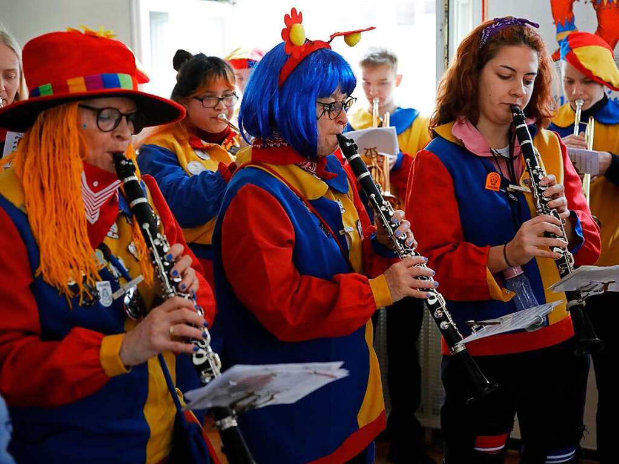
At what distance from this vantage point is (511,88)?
198cm

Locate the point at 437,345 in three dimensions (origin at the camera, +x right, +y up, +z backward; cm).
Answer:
(58, -52, -319)

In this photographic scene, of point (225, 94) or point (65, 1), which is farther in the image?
point (65, 1)

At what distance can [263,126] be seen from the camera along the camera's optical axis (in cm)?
165

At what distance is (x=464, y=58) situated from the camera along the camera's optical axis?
2047 millimetres

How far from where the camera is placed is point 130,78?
1422 mm

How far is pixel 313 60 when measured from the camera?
1.64 meters

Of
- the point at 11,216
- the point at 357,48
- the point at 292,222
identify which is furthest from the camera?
the point at 357,48

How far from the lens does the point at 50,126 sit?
138 centimetres

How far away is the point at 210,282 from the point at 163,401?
134cm

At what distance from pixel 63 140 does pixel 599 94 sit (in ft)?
7.15

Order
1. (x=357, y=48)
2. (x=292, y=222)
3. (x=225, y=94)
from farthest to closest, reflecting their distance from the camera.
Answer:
1. (x=357, y=48)
2. (x=225, y=94)
3. (x=292, y=222)

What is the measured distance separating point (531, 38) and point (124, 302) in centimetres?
136

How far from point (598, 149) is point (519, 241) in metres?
1.22

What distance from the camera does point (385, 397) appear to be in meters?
3.22

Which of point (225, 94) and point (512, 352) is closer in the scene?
point (512, 352)

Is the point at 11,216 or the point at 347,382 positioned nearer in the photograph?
the point at 11,216

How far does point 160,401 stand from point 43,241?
40 cm

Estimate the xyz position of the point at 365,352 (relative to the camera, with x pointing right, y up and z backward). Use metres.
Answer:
(0.14, -0.30, -1.75)

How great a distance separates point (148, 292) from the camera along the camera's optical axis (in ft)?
4.81

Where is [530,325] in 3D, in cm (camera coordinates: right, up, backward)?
(59, -25, -186)

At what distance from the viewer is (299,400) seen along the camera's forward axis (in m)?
1.64

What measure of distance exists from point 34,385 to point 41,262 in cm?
22
